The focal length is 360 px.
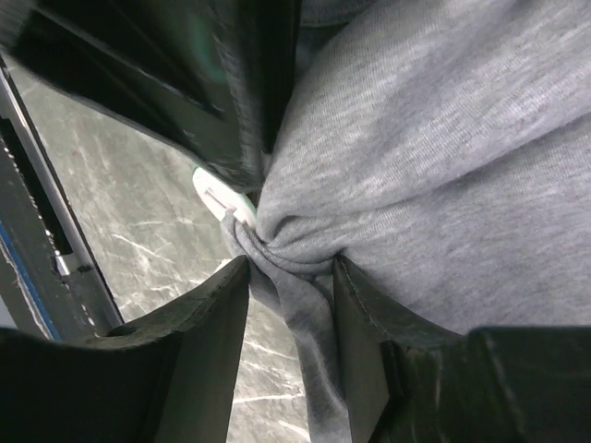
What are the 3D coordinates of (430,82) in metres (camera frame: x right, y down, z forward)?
(0.037, -0.039, 0.104)

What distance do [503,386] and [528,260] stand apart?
0.365ft

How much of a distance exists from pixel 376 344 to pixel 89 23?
0.293ft

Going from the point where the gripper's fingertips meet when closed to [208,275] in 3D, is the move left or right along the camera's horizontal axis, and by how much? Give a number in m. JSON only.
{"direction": "left", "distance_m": 0.047}

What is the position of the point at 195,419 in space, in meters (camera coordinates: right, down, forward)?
(-0.023, 0.044, 0.078)

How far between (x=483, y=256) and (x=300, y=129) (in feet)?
0.257

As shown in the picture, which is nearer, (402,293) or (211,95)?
(211,95)

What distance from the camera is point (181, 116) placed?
10.7cm

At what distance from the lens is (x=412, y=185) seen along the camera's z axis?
114 millimetres

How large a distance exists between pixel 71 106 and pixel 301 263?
17.6cm

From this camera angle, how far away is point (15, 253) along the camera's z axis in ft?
0.955

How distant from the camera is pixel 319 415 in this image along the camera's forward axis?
146mm

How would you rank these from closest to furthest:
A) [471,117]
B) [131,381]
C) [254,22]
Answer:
[131,381], [254,22], [471,117]

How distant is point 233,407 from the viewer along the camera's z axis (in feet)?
0.745

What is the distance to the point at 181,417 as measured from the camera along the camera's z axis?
7.1cm

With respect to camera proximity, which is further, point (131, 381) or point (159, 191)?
point (159, 191)

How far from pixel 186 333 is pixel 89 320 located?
25.0cm

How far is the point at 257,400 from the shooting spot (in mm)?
214

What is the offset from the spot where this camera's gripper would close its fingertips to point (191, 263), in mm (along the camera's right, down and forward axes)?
(-57, 6, 56)

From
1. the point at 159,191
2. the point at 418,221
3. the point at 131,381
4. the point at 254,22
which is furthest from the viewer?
the point at 159,191

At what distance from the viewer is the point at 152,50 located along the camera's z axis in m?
0.087

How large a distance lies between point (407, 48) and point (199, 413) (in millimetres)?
106

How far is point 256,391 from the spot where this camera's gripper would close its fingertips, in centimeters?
10.7

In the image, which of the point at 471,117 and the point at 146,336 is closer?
the point at 146,336

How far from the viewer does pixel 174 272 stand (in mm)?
214

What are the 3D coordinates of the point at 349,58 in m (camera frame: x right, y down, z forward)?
(0.014, -0.047, 0.106)

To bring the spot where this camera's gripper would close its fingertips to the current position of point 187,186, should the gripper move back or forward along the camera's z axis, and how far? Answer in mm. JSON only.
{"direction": "forward", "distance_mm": 40}
